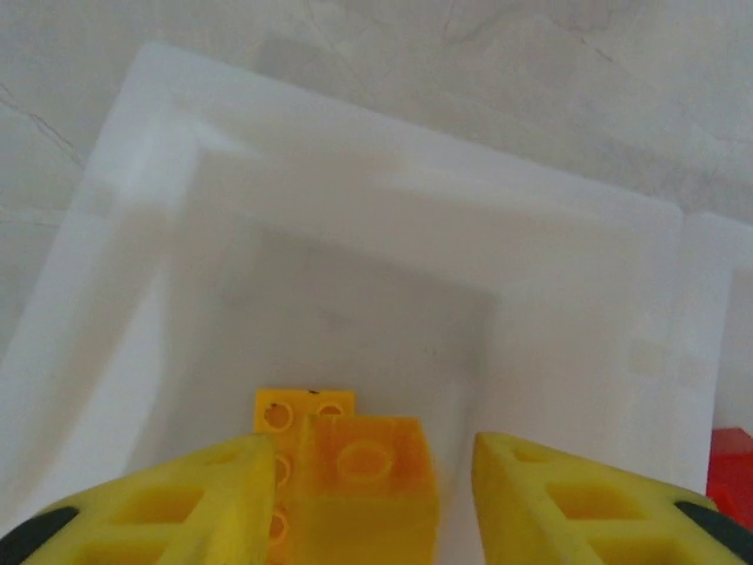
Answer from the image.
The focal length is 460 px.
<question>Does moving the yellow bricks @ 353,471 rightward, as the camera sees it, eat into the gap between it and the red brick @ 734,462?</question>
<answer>Yes.</answer>
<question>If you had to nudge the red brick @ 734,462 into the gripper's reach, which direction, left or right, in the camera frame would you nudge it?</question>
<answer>Left.</answer>
